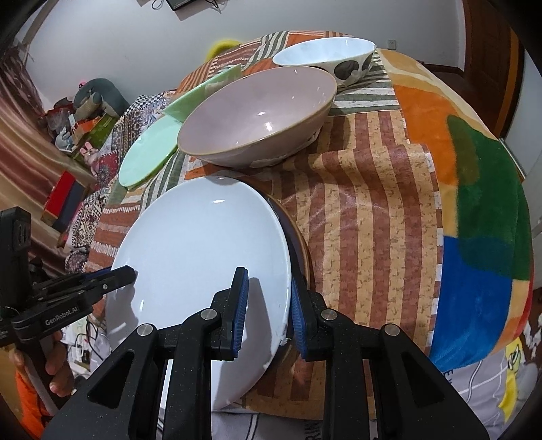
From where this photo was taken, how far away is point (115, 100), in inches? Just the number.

43.2

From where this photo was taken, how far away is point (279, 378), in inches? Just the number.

4.5

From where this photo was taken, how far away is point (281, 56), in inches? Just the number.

9.0

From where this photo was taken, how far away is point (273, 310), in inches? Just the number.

4.3

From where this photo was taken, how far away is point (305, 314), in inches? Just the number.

3.1

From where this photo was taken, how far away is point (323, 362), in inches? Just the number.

4.4

